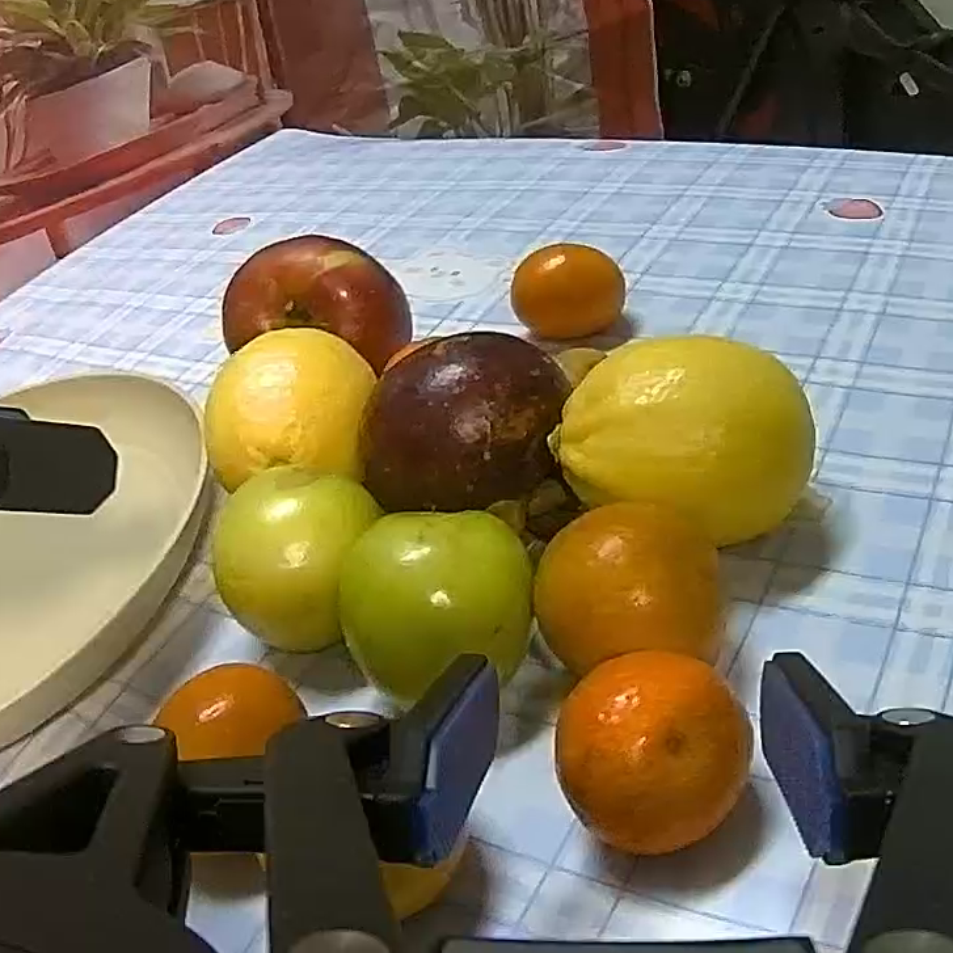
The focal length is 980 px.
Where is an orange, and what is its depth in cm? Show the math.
Location: (654, 749)
Edge pixels: (591, 671), (715, 830)
Size in pixels = √((715 - 591)² + (830 - 671)²) = 202 px
Physical size ≈ 4.0 cm
Depth = focal length · physical size / size in pixels = 980 · 4.0 / 202 = 19.4 cm
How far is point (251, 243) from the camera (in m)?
0.512
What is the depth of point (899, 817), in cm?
7.7
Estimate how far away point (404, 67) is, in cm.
108.7
